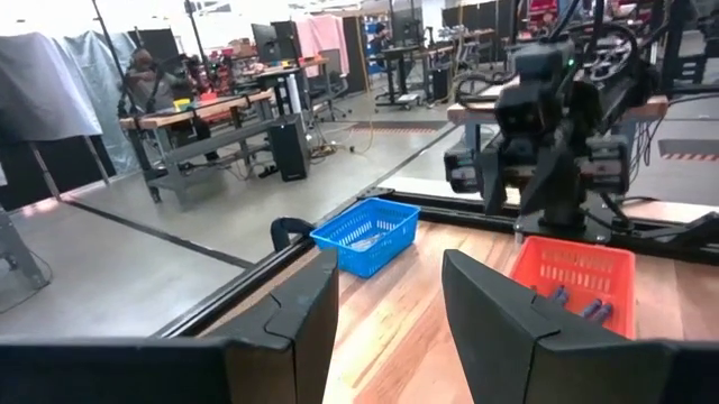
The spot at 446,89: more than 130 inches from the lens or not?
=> yes
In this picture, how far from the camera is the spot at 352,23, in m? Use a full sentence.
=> Along the camera's viewing axis, the spot at 352,23 is 5.53 metres out.
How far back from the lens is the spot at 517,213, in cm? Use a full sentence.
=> The spot at 517,213 lies at roughly 62 centimetres from the camera.
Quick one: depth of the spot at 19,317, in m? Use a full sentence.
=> The spot at 19,317 lies at roughly 2.15 metres from the camera.
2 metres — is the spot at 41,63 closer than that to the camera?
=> no
